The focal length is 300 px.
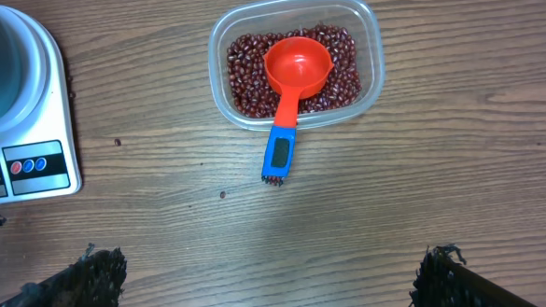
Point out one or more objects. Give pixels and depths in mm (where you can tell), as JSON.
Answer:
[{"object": "clear tub", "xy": [375, 78]}, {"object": "red scoop", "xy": [296, 66], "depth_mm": 314}, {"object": "scale", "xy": [46, 116], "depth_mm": 335}]

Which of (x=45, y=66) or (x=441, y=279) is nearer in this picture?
(x=441, y=279)

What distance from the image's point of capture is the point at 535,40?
0.34 meters

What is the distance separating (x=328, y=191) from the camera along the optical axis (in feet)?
1.14

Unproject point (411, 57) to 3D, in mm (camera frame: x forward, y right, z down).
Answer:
(349, 160, -111)

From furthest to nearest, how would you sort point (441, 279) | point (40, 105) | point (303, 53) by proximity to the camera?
point (40, 105) > point (303, 53) > point (441, 279)

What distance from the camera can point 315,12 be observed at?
29.6 centimetres

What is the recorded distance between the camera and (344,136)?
1.145ft

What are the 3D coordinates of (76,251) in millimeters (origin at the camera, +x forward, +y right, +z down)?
(356, -233, 116)

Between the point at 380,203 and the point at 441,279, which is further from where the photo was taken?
the point at 380,203

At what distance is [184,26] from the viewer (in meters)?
0.36

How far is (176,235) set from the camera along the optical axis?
353 mm

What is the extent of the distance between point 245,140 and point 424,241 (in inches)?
9.31

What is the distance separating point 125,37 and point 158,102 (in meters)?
0.09

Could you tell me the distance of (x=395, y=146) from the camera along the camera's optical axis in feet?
1.14

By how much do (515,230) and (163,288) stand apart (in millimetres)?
412

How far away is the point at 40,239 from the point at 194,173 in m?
0.20

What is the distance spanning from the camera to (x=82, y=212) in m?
0.36
